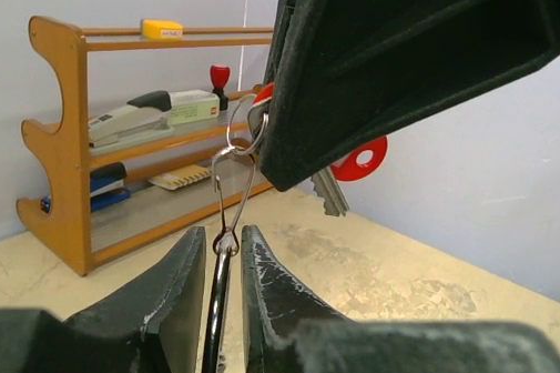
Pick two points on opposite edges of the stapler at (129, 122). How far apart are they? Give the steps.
Physical span ≈ 5.4 cm
Opposite edges: (125, 105), (135, 144)
Span in the image = √((135 - 125)² + (144 - 105)²) = 40 px
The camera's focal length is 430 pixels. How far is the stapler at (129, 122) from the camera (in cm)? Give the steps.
Depth = focal length · physical span / span in the image = 430 · 5.4 / 40 = 58.0 cm
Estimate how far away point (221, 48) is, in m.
0.870
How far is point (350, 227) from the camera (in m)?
0.727
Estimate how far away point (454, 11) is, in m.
0.095
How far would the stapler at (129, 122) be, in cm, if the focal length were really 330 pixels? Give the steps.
Depth = focal length · physical span / span in the image = 330 · 5.4 / 40 = 44.6 cm
